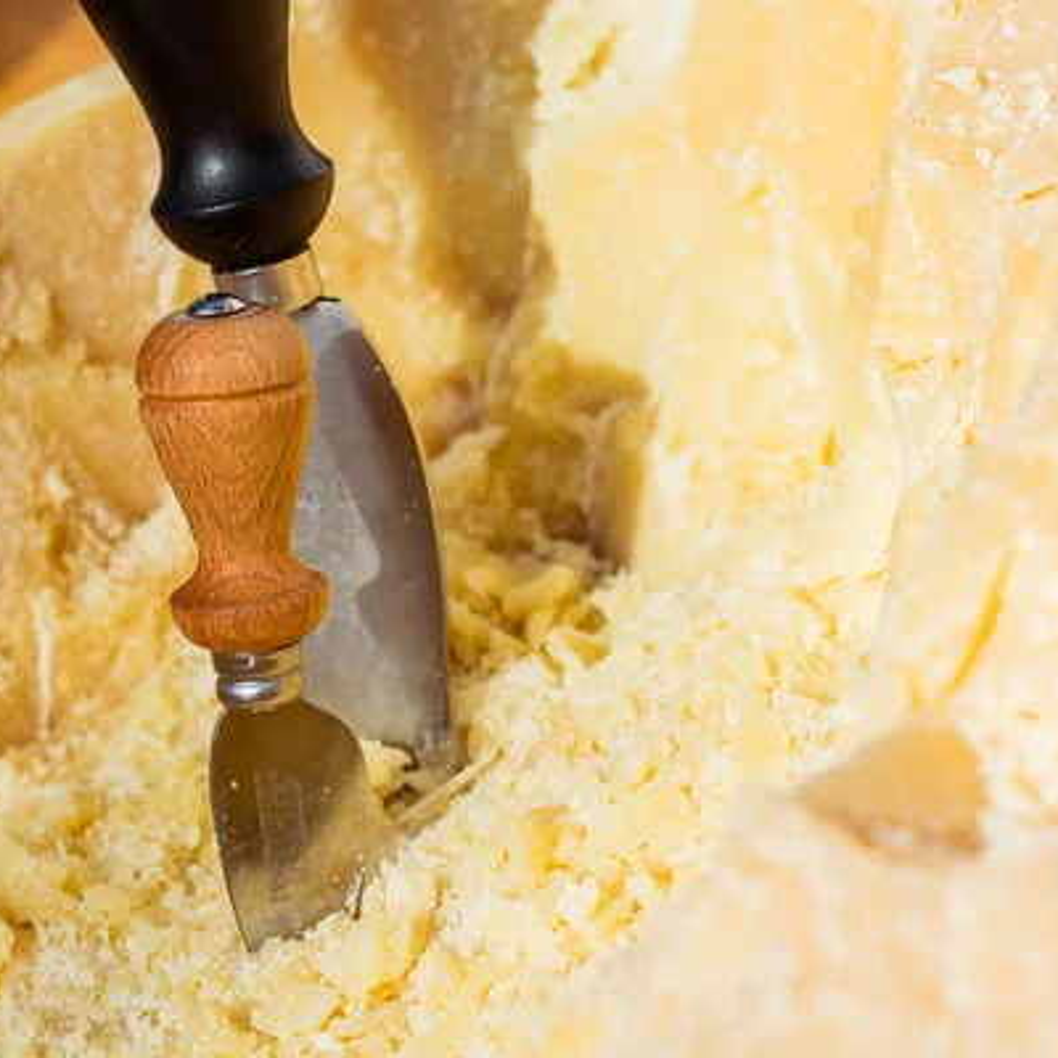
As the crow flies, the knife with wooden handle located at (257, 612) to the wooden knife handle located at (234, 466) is 29 millimeters.
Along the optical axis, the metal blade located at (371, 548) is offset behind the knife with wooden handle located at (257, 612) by 77 millimeters.
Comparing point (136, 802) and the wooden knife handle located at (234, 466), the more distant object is point (136, 802).
